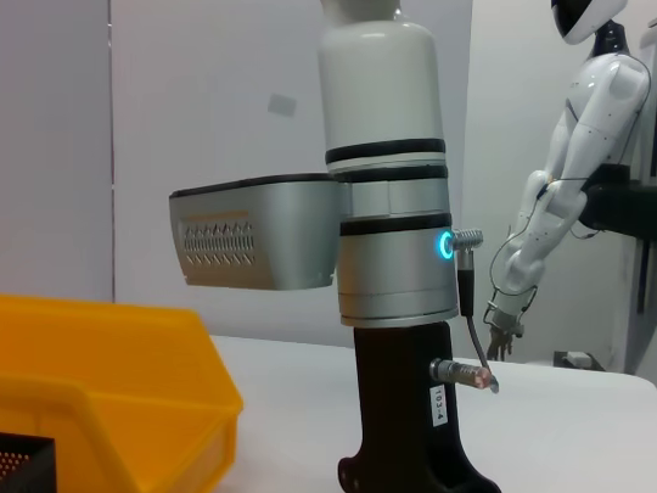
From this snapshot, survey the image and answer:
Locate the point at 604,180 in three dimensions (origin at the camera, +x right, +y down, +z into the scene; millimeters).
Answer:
(697, -167, 1875)

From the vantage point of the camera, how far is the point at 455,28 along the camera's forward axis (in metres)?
0.766

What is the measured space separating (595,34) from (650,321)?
30.18 inches

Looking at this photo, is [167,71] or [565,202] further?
[565,202]

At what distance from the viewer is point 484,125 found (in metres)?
2.542

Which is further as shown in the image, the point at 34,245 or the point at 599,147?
the point at 599,147

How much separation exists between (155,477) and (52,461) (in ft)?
0.610

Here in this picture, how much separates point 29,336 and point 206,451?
0.515 feet

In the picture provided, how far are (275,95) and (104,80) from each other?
0.647 feet

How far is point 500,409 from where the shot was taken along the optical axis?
648mm

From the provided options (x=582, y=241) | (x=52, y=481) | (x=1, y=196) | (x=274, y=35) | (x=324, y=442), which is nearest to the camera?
(x=52, y=481)

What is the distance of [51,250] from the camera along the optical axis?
762mm

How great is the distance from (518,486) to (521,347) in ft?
6.751

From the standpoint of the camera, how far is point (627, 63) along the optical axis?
70.58 inches

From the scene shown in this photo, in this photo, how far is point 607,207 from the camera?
6.171ft

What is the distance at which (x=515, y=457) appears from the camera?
21.94 inches

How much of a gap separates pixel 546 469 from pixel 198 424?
0.827 ft

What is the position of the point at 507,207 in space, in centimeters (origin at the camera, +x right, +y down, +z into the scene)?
(62.5, -13.6, 257.5)

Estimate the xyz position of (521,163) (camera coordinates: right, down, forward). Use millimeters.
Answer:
(661, -285, 2537)

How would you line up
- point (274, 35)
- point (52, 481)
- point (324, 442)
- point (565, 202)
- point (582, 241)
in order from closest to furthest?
point (52, 481), point (324, 442), point (274, 35), point (565, 202), point (582, 241)

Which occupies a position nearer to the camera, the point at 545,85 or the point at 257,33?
the point at 257,33

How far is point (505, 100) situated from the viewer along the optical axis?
251.1 centimetres

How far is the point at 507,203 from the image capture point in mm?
2572
